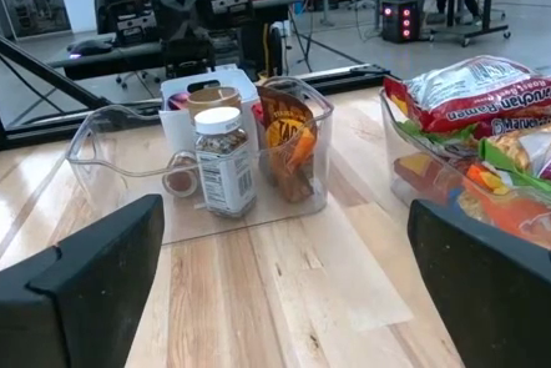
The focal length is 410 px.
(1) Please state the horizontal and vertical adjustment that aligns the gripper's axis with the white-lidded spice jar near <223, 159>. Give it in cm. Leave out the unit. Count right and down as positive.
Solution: [-3.7, 9.0]
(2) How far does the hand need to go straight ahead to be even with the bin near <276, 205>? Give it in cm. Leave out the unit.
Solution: 27.5
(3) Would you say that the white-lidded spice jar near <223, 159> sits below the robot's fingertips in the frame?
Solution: no
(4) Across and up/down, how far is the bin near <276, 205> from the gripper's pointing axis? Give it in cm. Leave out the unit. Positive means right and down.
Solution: [1.4, 14.9]
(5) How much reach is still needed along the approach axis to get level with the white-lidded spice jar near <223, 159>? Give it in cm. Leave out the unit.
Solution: 25.7
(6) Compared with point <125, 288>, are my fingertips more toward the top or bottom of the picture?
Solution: top
